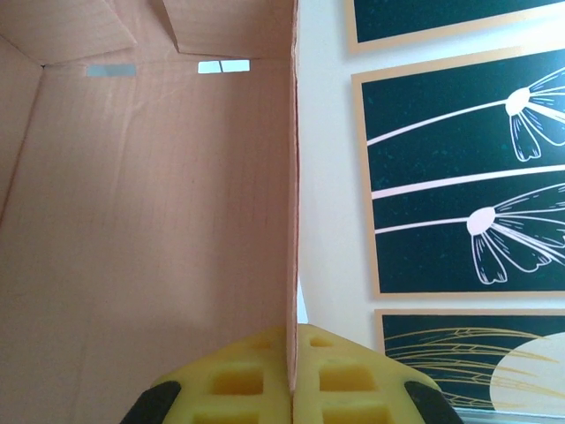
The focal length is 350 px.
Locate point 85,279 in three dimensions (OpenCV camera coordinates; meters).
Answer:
(-0.077, 0.025, 0.135)

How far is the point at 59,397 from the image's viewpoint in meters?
0.12

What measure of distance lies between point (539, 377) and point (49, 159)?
0.69m

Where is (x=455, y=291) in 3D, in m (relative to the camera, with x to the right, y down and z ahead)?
(0.251, 0.109, 0.504)

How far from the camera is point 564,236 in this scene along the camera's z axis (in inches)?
17.11

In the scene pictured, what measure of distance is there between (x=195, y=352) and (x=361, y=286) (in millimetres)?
442

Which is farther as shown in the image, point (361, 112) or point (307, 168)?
point (307, 168)

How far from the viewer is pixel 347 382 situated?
72 millimetres

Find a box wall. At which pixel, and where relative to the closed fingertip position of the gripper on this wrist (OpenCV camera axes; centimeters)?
(151, 222), offset (-5.5, -3.2, 4.7)

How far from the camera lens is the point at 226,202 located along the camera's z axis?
0.462 ft

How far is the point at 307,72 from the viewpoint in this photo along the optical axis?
412 mm

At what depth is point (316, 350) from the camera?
0.07 m

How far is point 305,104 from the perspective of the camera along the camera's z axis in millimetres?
431

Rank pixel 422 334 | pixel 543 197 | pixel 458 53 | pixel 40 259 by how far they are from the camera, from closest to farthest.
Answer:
pixel 40 259 < pixel 458 53 < pixel 543 197 < pixel 422 334

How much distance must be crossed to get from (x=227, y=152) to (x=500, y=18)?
14.35 inches

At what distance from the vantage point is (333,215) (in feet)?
1.61

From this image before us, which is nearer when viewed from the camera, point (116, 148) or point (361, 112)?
point (116, 148)

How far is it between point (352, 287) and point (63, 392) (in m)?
0.46
